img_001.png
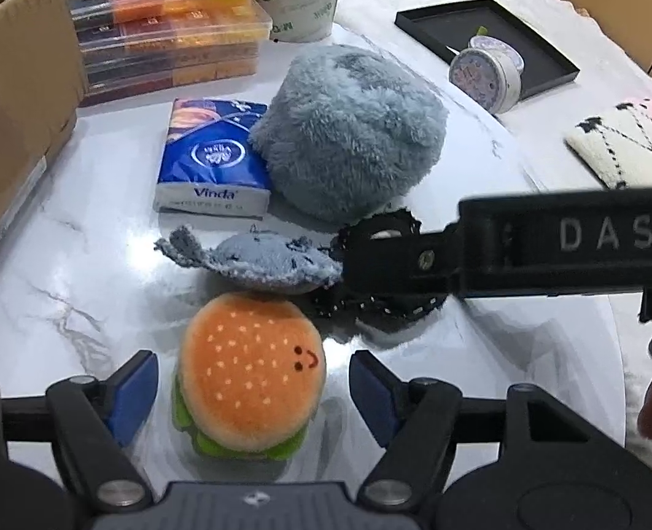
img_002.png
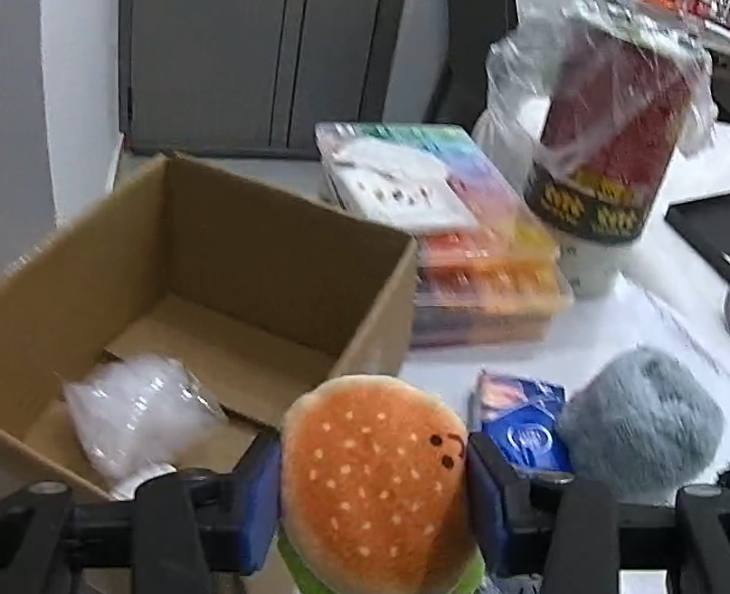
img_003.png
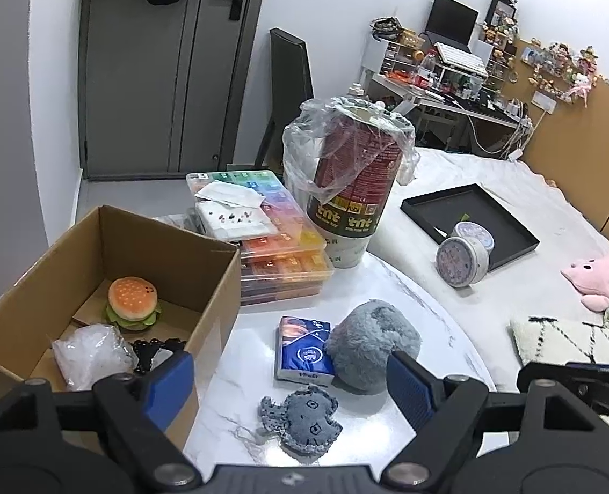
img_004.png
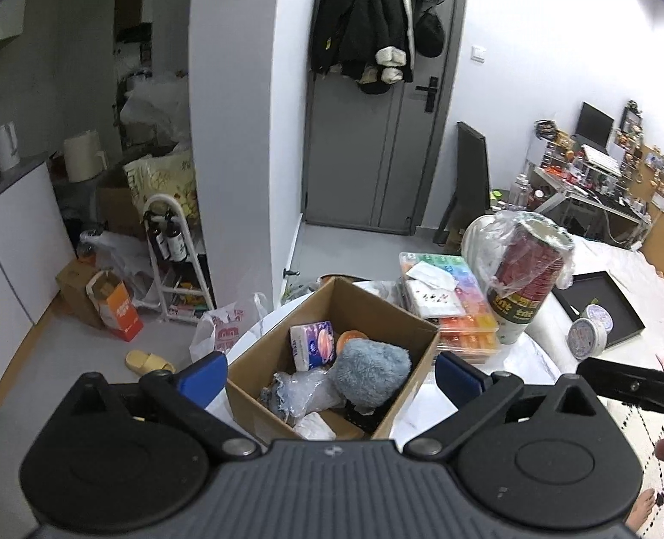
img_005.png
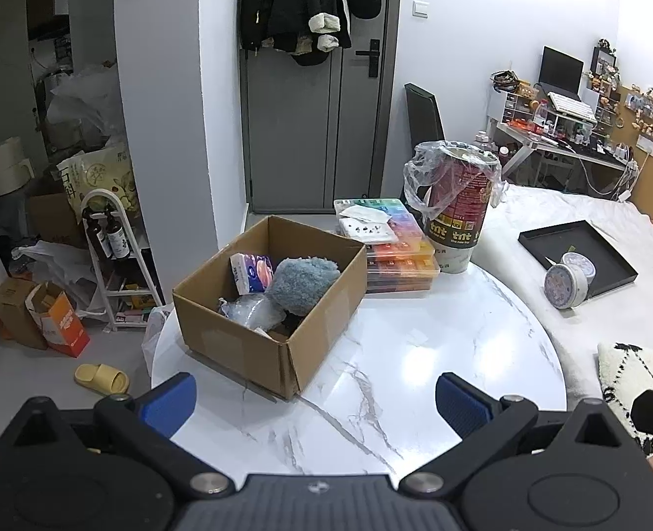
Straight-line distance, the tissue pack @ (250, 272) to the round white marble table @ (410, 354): 22.9 cm.
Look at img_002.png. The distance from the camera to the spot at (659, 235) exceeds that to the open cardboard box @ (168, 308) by 70.4 cm.
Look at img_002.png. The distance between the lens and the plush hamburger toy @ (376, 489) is 12.9 cm.
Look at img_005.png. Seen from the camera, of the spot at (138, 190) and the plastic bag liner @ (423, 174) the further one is the spot at (138, 190).
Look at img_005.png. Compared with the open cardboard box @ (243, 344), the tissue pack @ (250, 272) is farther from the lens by 10.2 cm.
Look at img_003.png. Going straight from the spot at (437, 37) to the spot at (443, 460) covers 229.2 cm.
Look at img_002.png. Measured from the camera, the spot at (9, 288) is 27.0 cm away.
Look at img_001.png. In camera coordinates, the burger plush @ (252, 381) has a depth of 12.9 cm.
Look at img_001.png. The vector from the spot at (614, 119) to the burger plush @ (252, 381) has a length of 108.2 cm.
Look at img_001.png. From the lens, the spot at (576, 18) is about 150.6 cm away.
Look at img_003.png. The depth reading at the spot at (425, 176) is 149.5 cm.
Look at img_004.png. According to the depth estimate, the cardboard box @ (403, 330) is 38.4 cm from the camera.
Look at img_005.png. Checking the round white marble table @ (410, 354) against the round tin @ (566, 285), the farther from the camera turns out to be the round tin.
